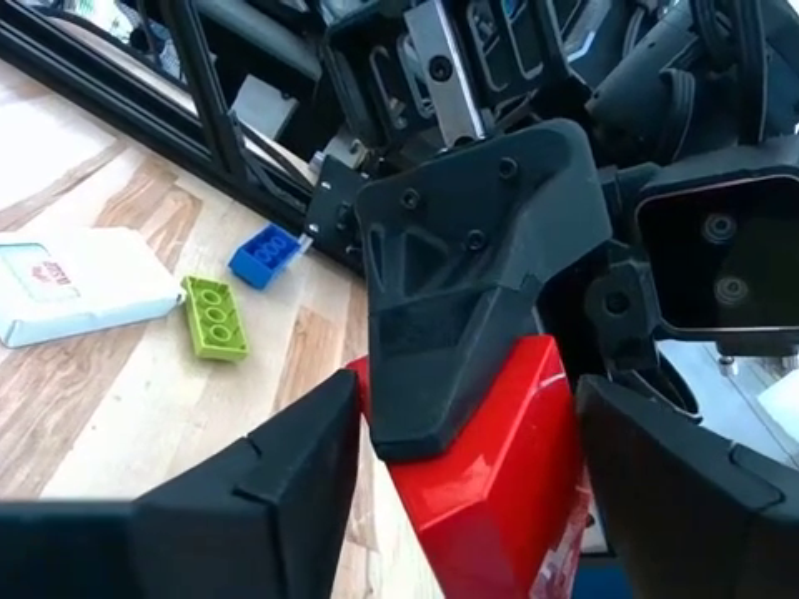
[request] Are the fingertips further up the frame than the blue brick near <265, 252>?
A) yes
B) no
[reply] B
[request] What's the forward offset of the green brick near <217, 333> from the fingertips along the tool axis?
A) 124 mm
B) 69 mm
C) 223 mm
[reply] C
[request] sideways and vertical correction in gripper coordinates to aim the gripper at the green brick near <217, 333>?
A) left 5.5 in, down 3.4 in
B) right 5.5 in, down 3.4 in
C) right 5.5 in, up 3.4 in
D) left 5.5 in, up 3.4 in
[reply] A
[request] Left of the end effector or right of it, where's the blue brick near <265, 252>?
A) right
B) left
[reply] B
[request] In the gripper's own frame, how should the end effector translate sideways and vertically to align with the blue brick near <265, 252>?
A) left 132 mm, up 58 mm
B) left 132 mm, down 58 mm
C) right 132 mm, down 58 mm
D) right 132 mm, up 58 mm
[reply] B
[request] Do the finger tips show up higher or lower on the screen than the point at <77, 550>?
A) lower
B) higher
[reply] B
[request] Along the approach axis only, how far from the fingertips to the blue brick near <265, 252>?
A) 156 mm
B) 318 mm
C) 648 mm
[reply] B
